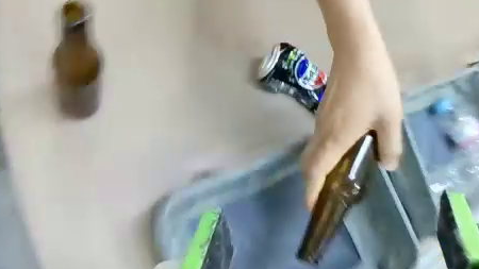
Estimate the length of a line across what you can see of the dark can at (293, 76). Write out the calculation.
Actual size ≈ 6.1 cm
Edge pixels: (285, 93), (304, 54)
Apparent size = √((304 - 285)² + (93 - 54)²) = 43 px
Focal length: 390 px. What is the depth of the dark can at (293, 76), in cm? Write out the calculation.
Distance from the camera = focal length · actual size / apparent size = 390 · 6.1 / 43 = 55.3 cm
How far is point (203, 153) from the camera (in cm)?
47.8
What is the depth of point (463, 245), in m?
0.100
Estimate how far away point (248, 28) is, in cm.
57.3
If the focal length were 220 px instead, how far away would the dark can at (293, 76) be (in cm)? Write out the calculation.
Distance from the camera = focal length · actual size / apparent size = 220 · 6.1 / 43 = 31.2 cm
